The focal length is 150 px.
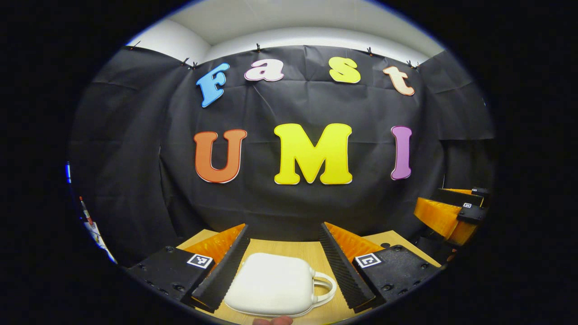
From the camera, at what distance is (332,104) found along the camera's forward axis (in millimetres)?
582

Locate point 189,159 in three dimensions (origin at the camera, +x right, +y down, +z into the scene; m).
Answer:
(-0.516, -0.027, 0.622)

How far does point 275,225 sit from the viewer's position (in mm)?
596

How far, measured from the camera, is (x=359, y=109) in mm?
574

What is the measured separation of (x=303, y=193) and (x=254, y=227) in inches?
11.84

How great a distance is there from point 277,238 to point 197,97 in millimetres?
979

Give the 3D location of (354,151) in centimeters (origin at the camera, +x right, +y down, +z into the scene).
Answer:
(29.0, -6.1, 57.7)

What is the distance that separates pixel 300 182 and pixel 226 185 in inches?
13.35

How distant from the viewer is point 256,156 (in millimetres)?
600

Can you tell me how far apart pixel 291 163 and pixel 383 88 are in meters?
0.705

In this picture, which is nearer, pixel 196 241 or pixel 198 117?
pixel 196 241

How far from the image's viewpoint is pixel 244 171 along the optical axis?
1.979 feet

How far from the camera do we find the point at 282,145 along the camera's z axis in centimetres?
59.1

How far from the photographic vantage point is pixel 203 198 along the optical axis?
2.017 ft

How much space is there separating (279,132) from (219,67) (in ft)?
2.195

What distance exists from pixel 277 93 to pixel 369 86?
0.495 metres

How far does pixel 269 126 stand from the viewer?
0.602 m

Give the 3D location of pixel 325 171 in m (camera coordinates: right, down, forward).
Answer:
(0.155, 0.034, 0.577)

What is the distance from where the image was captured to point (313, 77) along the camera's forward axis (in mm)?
588
